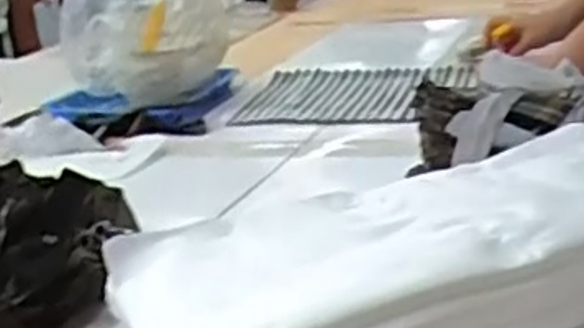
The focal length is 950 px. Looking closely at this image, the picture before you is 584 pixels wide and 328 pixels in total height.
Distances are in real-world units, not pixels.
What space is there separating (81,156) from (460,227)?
0.670 metres

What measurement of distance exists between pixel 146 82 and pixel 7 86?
1.808 feet

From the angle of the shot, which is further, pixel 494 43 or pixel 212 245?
pixel 494 43

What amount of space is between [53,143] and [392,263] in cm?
70.7

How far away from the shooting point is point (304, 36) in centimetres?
207.2

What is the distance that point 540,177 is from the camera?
2.372ft

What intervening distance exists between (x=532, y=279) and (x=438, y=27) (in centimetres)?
141.3

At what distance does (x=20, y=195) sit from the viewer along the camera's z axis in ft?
2.558

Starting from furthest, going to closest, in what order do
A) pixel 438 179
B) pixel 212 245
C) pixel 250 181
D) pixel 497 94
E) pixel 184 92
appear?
pixel 184 92 > pixel 250 181 > pixel 497 94 > pixel 438 179 > pixel 212 245

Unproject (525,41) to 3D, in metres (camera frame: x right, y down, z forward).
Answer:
(0.355, -0.186, 1.431)

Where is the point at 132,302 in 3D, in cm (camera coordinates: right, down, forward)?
(-10.3, 8.9, 61.8)

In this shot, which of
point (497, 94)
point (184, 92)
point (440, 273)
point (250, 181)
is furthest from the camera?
point (184, 92)

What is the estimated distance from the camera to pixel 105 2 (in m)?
1.326

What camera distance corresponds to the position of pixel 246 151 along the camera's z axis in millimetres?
1153

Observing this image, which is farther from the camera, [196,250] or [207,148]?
[207,148]

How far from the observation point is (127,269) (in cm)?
63.1

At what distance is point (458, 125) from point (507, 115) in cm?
4.9

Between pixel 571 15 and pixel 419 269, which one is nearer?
pixel 419 269

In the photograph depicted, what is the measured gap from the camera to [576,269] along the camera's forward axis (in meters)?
0.631

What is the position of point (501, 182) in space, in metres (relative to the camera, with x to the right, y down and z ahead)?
(0.161, 0.015, 0.725)

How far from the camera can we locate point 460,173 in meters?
0.750

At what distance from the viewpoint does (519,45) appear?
1.442 m

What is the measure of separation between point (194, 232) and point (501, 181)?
0.794 feet
